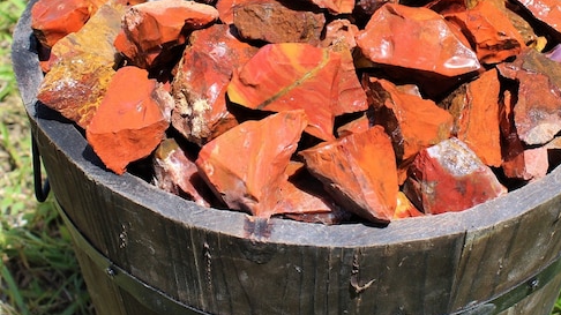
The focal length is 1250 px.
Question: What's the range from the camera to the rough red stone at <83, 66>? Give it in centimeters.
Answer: 69.7 cm

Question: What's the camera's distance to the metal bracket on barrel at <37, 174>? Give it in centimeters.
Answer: 77.4 cm

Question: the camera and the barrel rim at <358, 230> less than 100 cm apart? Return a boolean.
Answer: true

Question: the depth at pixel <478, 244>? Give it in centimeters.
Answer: 64.5 cm

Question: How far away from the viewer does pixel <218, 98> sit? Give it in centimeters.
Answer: 67.7 cm

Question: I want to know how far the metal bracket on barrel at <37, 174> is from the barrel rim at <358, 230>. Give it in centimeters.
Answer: 24.0 cm

